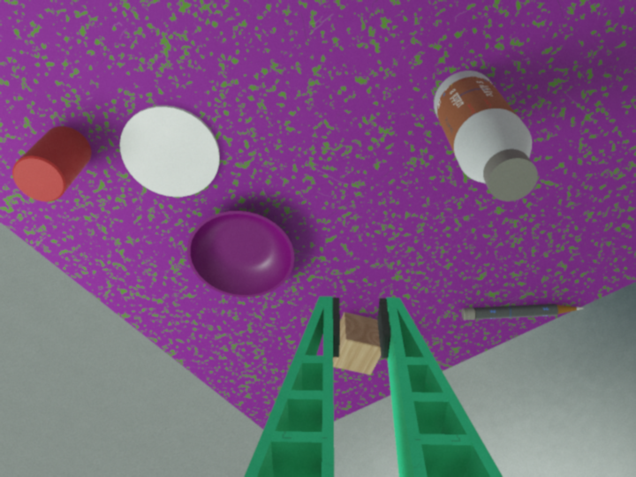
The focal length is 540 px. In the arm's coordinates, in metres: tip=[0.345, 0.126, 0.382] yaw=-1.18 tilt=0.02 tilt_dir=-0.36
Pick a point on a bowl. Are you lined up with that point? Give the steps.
Bowl: at (240, 253)
Where the gripper would land: (334, 29)
Offset right in the picture ≈ -0.088 m
Offset up in the picture ≈ -0.211 m
Picture right, in the arm's axes = (cos(yaw), sin(yaw)) = (cos(-1.18), sin(-1.18)) = (0.381, -0.925)
Picture up, in the arm's axes = (-sin(yaw), cos(yaw)) = (0.925, 0.381)
Move = offset right · picture right + offset up · picture up = -0.088 · (0.381, -0.925) + (-0.211) · (0.925, 0.381) = (-0.229, 0.001) m
Target = tip + move = (0.345, 0.126) + (-0.229, 0.001) = (0.116, 0.127) m
Distance to move = √((-0.229)² + 0.001²) = 0.229 m
Lined up (within 0.02 m)? 0.229 ≥ 0.02, so no
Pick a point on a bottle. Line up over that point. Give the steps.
Bottle: at (486, 135)
Where the gripper would land: (334, 29)
Offset right in the picture ≈ 0.097 m
Offset up in the picture ≈ -0.041 m
Picture right, in the arm's axes = (cos(yaw), sin(yaw)) = (cos(-1.18), sin(-1.18)) = (0.381, -0.925)
Picture up, in the arm's axes = (-sin(yaw), cos(yaw)) = (0.925, 0.381)
Move = offset right · picture right + offset up · picture up = 0.097 · (0.381, -0.925) + (-0.041) · (0.925, 0.381) = (-0.001, -0.105) m
Target = tip + move = (0.345, 0.126) + (-0.001, -0.105) = (0.344, 0.021) m
Distance to move = √((-0.001)² + (-0.105)²) = 0.105 m
Lined up to begin with (within 0.02 m)? 0.105 ≥ 0.02, so no
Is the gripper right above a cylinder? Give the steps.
Cylinder: at (52, 163)
Where the gripper would land: (334, 29)
Offset right in the picture ≈ -0.216 m
Offset up in the picture ≈ -0.086 m
Picture right, in the arm's axes = (cos(yaw), sin(yaw)) = (cos(-1.18), sin(-1.18)) = (0.381, -0.925)
Picture up, in the arm's axes = (-sin(yaw), cos(yaw)) = (0.925, 0.381)
Move = offset right · picture right + offset up · picture up = -0.216 · (0.381, -0.925) + (-0.086) · (0.925, 0.381) = (-0.162, 0.167) m
Target = tip + move = (0.345, 0.126) + (-0.162, 0.167) = (0.183, 0.293) m
Distance to move = √((-0.162)² + 0.167²) = 0.233 m
Lined up (within 0.02 m)? 0.233 ≥ 0.02, so no
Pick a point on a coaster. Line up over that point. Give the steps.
Coaster: at (170, 150)
Where the gripper would land: (334, 29)
Offset right in the picture ≈ -0.141 m
Offset up in the picture ≈ -0.101 m
Picture right, in the arm's axes = (cos(yaw), sin(yaw)) = (cos(-1.18), sin(-1.18)) = (0.381, -0.925)
Picture up, in the arm's axes = (-sin(yaw), cos(yaw)) = (0.925, 0.381)
Move = offset right · picture right + offset up · picture up = -0.141 · (0.381, -0.925) + (-0.101) · (0.925, 0.381) = (-0.147, 0.092) m
Target = tip + move = (0.345, 0.126) + (-0.147, 0.092) = (0.198, 0.218) m
Distance to move = √((-0.147)² + 0.092²) = 0.173 m
Lined up to begin with (within 0.02 m)? 0.173 ≥ 0.02, so no
